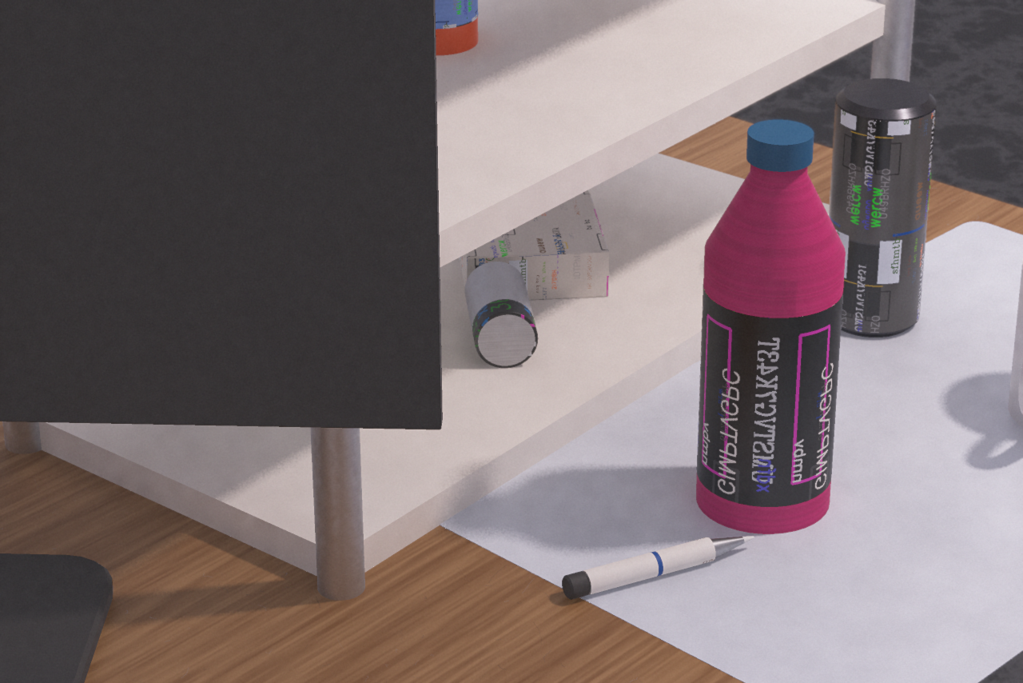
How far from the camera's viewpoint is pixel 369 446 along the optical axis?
124.5 cm

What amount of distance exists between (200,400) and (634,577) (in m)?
0.239

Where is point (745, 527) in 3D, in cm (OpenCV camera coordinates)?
(11.1, 8.8, 120.4)

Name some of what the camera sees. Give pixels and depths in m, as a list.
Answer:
- battery [500, 315]: 1.302 m
- marker [647, 565]: 1.162 m

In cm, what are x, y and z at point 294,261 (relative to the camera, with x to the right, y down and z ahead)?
(-8.6, -3.1, 100.0)

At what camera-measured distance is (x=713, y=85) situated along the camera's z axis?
1.304 m

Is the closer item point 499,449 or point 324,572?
point 324,572

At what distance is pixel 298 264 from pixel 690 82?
369mm

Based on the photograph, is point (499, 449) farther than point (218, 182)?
Yes

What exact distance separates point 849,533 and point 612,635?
0.144 m

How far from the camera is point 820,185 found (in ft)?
5.148

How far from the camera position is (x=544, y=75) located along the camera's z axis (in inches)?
51.84

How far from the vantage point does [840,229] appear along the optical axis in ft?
4.473

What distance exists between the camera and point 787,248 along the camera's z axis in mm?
1142

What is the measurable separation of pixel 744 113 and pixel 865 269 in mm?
2531

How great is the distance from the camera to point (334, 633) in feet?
3.708

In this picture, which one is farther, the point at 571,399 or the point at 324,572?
the point at 571,399

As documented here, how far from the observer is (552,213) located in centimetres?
142.1
